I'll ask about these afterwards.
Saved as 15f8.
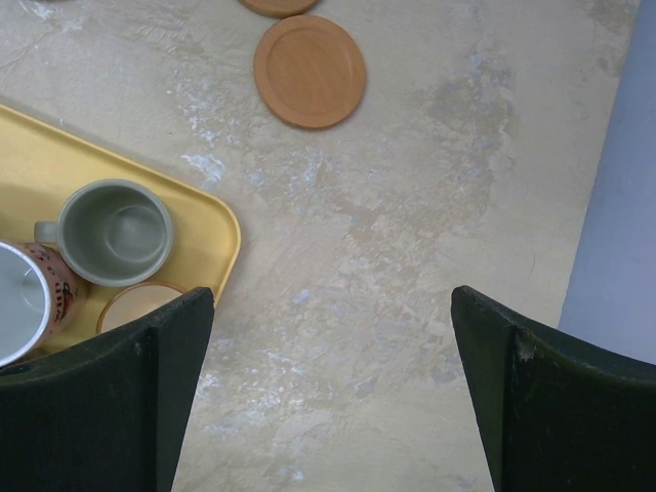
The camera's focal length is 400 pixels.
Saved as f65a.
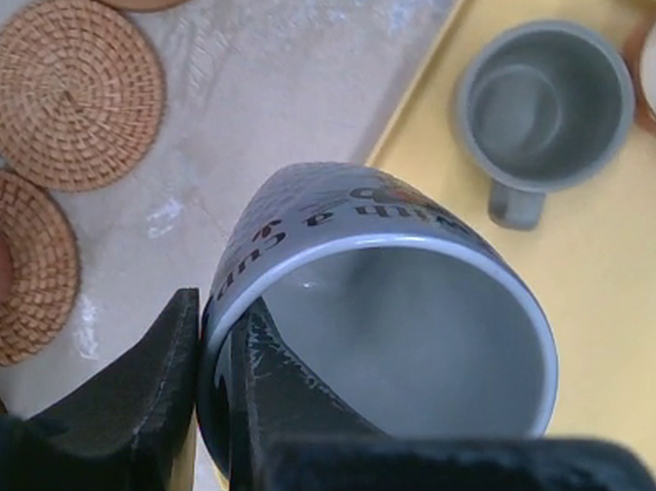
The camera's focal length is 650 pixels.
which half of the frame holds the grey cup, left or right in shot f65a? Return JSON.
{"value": "right"}
